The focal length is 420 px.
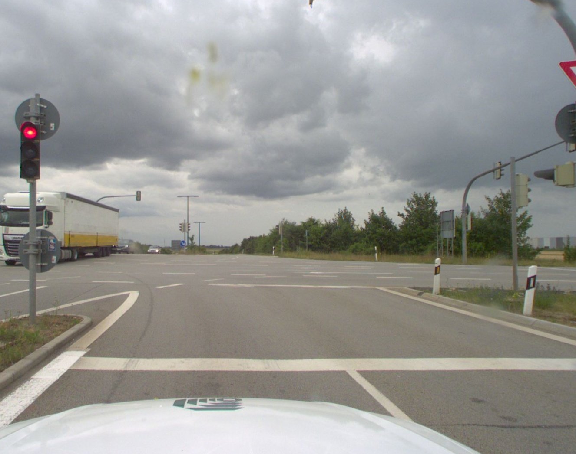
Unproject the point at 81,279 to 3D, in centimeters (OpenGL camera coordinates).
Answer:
(-733, -186, -1379)

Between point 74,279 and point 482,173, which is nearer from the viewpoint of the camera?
point 74,279

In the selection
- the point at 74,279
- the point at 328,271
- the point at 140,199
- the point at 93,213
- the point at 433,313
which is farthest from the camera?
the point at 140,199

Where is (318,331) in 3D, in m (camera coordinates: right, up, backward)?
(0.43, -1.71, -7.14)

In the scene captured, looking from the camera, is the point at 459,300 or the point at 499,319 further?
the point at 459,300

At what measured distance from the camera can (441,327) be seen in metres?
7.95

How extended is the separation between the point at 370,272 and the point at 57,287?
13759mm

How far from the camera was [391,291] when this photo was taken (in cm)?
1315

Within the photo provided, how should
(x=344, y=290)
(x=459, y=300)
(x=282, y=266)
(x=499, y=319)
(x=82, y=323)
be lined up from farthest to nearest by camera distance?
(x=282, y=266)
(x=344, y=290)
(x=459, y=300)
(x=499, y=319)
(x=82, y=323)

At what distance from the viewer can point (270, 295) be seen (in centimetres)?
1155

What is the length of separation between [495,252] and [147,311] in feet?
121

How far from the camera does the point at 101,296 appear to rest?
395 inches

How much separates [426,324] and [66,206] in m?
21.0

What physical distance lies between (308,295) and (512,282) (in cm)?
945

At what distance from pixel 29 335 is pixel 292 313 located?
511 cm

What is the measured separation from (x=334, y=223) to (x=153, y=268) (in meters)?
32.0

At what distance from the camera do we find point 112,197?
1639 inches

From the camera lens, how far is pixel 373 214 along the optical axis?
4785 cm

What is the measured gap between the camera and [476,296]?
11349mm

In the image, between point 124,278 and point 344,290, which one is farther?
point 124,278

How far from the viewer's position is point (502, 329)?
25.8 ft

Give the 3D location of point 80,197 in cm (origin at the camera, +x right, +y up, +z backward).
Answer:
(-1316, 189, -2467)

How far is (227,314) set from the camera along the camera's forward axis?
853 centimetres
